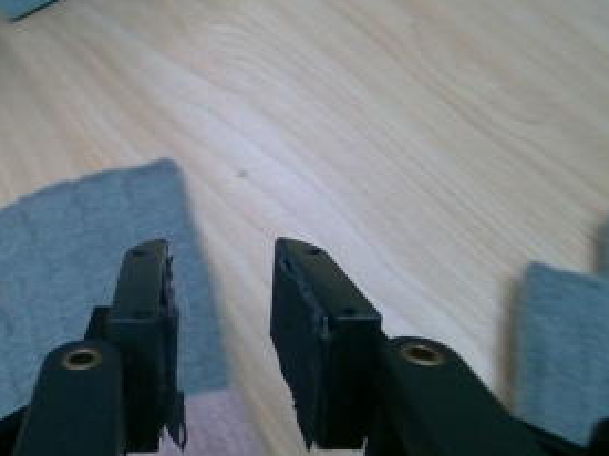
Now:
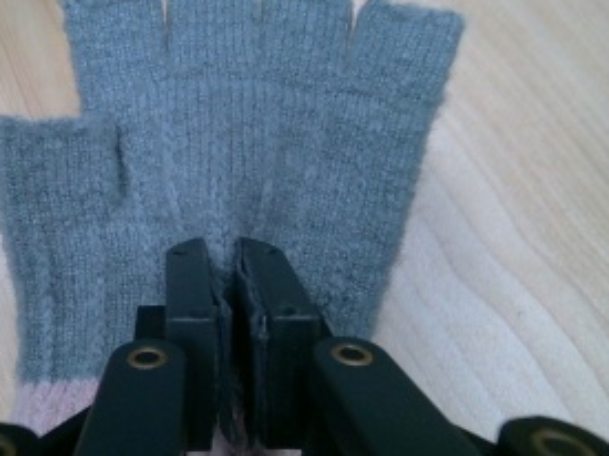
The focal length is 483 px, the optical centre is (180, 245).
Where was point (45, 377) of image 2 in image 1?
out of view
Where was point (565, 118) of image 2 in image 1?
[408, 165]
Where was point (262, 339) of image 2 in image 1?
on the gripper
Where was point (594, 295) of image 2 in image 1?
[461, 314]
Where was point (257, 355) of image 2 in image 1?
on the gripper
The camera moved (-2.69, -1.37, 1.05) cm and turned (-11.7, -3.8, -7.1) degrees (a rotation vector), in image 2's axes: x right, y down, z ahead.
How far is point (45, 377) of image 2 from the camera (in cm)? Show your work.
Same point in image 1: out of view, so can't triangulate
Depth by eye ~ 14.1 cm
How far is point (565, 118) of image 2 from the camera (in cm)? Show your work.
Same point in image 1: (408, 165)
Lens distortion: small
Corrected for the turn = (408, 165) rotated by (11.7, 3.8, 7.1) degrees = (477, 88)
Parallax in x = 477 - 565 = -88 px
Pixels from centre = 477 - 180 = 297 px
Depth = (focal length * move right - pixels from centre * move ahead) / parallax = (483 * (-2.69) - 297 * 1.05) / (-88) = (-1299.27 - 311.85) / (-88) = -1611.12 / (-88) = 18.3 cm
